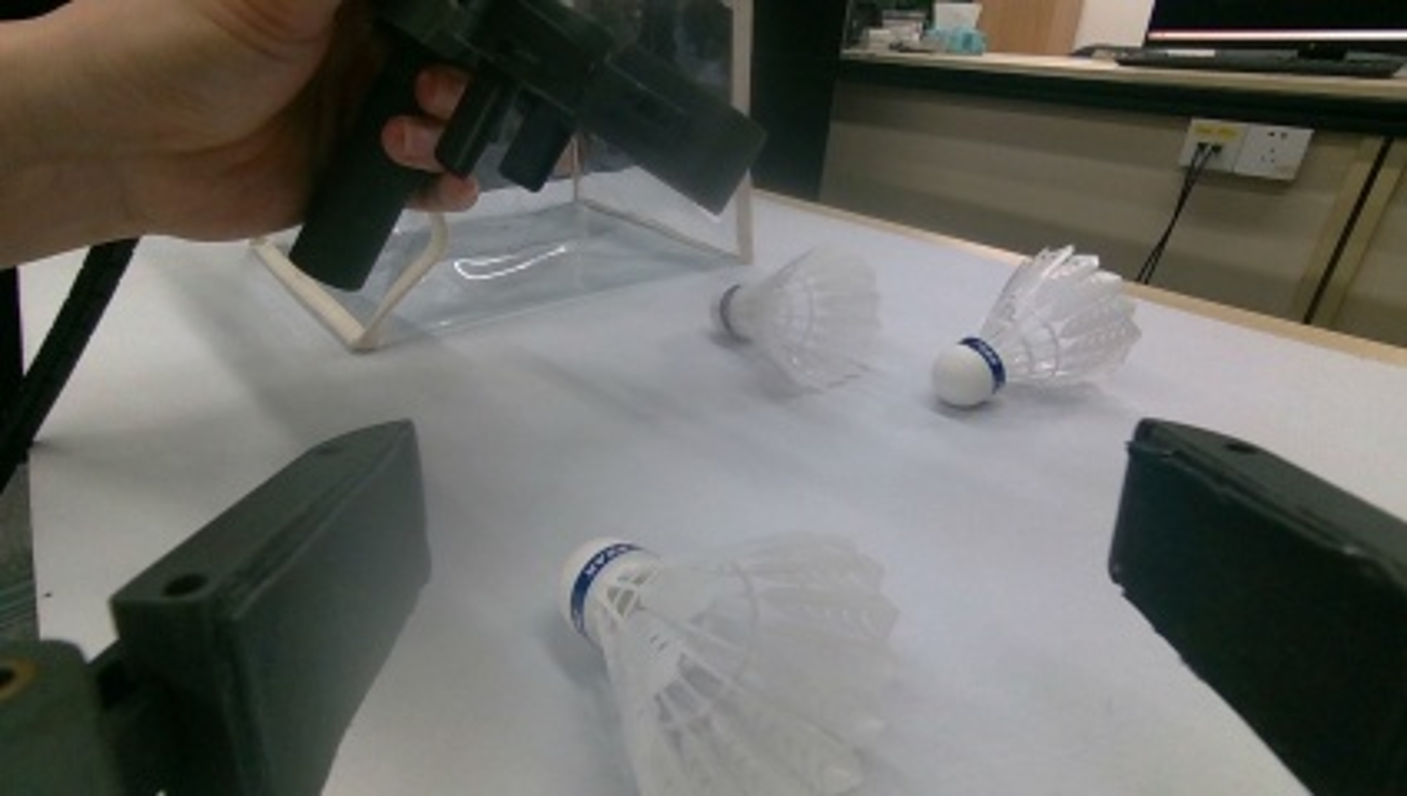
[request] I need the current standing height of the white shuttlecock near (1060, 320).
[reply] I'd say 5.0cm.
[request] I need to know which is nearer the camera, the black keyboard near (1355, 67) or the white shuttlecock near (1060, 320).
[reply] That's the white shuttlecock.
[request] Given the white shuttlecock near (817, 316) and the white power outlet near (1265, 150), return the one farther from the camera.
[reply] The more distant is the white power outlet.
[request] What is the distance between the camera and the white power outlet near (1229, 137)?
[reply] The camera is 122.4cm from the white power outlet near (1229, 137).
